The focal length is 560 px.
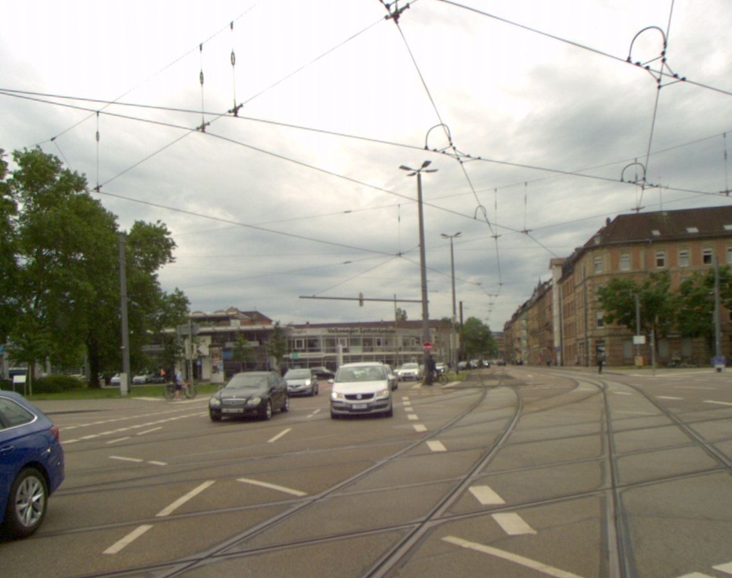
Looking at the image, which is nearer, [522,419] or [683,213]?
[522,419]

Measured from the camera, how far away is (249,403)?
1530cm

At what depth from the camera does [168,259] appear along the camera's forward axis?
59.3 meters

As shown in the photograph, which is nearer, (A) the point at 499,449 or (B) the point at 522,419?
(A) the point at 499,449

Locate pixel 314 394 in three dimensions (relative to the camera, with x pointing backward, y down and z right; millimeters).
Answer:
(-28298, 5524, -2716)

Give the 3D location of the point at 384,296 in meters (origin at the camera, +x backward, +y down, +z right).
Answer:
(-36.43, 0.65, 1.05)

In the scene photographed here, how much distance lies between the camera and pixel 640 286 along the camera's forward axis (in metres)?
62.7

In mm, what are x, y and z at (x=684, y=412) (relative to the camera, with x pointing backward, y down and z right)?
(-14339, 3205, 8006)

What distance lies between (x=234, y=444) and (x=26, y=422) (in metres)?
6.60

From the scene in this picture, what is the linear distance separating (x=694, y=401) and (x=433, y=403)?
8.02 metres

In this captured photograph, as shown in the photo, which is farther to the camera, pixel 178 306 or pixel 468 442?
pixel 178 306

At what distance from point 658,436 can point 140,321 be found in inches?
1872

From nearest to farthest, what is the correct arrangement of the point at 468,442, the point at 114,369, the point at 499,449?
the point at 499,449
the point at 468,442
the point at 114,369

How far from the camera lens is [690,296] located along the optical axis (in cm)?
6534

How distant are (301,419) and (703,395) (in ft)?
43.9

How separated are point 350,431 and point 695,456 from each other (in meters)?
7.28

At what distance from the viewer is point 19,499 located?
4811 mm

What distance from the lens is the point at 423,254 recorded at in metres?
36.3

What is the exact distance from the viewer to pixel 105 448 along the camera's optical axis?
38.4 feet

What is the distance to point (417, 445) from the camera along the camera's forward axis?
34.4 feet

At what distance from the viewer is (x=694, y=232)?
71.4 meters

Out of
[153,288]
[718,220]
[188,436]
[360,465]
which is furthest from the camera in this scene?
[718,220]

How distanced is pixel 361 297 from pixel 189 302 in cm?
2757
